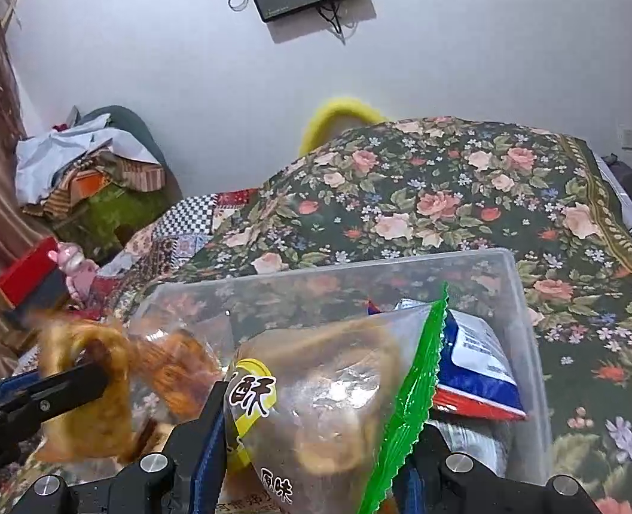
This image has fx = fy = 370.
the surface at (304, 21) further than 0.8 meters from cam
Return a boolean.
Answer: True
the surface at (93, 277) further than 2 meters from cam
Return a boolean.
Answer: False
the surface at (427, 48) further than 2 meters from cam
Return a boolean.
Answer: False
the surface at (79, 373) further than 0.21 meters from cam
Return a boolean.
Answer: False
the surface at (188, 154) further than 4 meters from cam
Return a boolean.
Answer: False
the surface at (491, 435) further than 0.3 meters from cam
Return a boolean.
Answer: False
